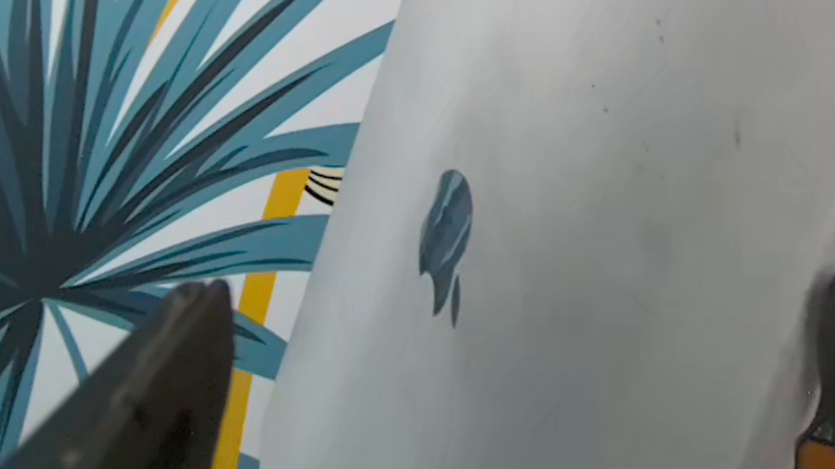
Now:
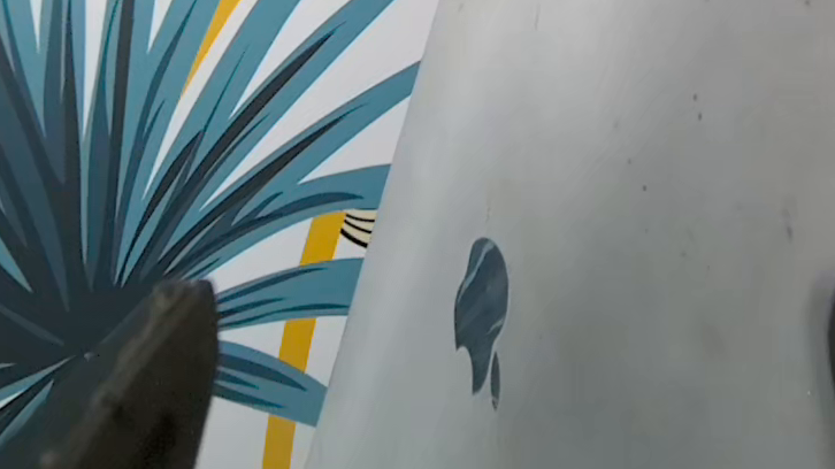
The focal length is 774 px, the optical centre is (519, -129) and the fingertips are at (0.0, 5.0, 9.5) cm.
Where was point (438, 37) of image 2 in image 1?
out of view
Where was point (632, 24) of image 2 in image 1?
out of view
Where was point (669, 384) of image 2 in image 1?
[622, 292]
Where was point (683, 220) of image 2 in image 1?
[641, 136]
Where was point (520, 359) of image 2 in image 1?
[480, 277]
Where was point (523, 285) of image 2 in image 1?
[486, 210]
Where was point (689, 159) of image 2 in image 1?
[649, 80]
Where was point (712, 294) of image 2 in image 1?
[664, 203]
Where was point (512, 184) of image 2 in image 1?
[481, 115]
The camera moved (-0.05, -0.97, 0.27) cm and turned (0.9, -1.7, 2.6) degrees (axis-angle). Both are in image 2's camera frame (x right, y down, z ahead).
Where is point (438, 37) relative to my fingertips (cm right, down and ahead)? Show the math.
In image 1: out of view, so can't triangulate
Depth ≈ 27.9 cm
Right of the camera ≈ -2.9 cm
Down from the camera ≈ 5.6 cm
From the fingertips = (right, down, depth) − fingertips = (-2.9, 5.6, 27.9) − (0.0, 5.0, 9.5) = (-2.9, 0.6, 18.4) cm
Between the fingers? no
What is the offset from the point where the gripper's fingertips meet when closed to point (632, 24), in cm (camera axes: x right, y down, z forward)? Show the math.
In image 1: out of view, so can't triangulate
Depth ≈ 16.1 cm
Right of the camera ≈ 2.4 cm
Down from the camera ≈ 3.0 cm
From the fingertips = (right, down, depth) − fingertips = (2.4, 3.0, 16.1) − (0.0, 5.0, 9.5) = (2.4, -2.0, 6.6) cm
Between the fingers? no
